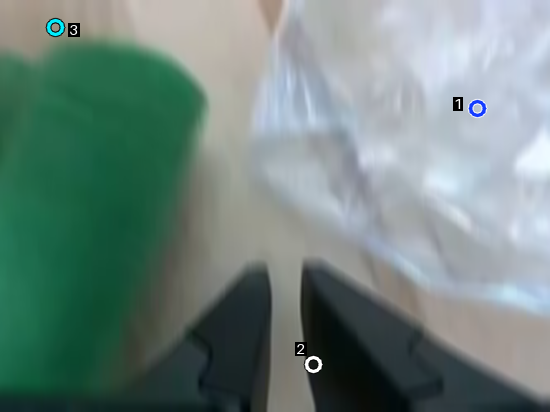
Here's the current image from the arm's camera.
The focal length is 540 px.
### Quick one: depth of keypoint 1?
0.148 meters.

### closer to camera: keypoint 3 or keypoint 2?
Keypoint 2.

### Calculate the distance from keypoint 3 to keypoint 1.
0.119 meters.

